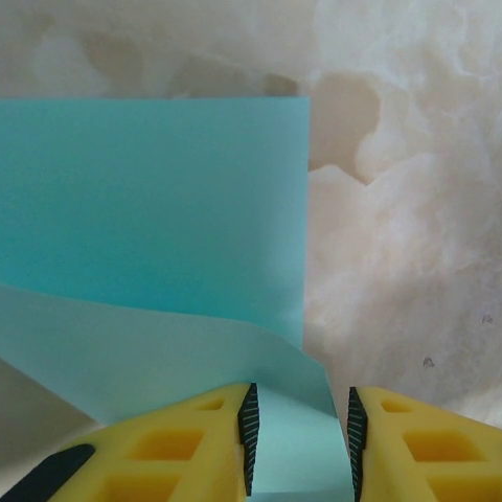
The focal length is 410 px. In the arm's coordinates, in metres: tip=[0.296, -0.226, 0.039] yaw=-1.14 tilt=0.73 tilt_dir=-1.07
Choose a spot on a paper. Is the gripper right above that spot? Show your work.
Paper: pixel (136, 224)
Where the gripper would land: (265, 373)
Error right in the image ≈ -0.022 m
Error up in the image ≈ 0.042 m
Image right, in the arm's axes = (cos(yaw), sin(yaw)) = (cos(-1.14), sin(-1.14)) = (0.418, -0.909)
Image up, in the arm's axes = (-sin(yaw), cos(yaw)) = (0.909, 0.418)
Move = error right × image right + error up × image up = -0.022 × (0.418, -0.909) + 0.042 × (0.909, 0.418) = (0.029, 0.038) m
Target = tip + move = (0.296, -0.226) + (0.029, 0.038) = (0.325, -0.188) m
Length of the move = √(0.029² + 0.038²) = 0.048 m
Lined up (within 0.02 m)? 0.048 ≥ 0.02, so no
